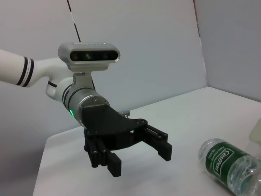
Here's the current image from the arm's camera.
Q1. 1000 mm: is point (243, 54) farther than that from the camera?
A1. no

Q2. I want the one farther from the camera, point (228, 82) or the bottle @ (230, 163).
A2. I think point (228, 82).

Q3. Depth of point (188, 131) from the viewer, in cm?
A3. Approximately 60.5 cm.

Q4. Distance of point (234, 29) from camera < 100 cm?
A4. yes

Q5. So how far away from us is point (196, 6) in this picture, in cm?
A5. Around 83.8 cm.

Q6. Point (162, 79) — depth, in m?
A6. Looks like 0.876 m.

